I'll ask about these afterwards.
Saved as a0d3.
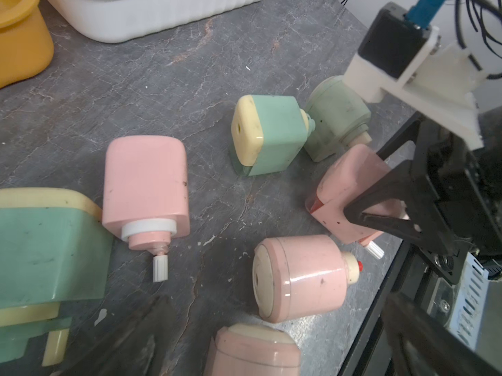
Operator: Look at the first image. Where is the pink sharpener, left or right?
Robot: left
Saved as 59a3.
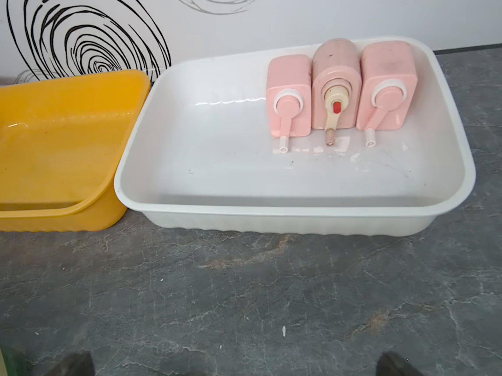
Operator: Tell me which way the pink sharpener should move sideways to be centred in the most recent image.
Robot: left
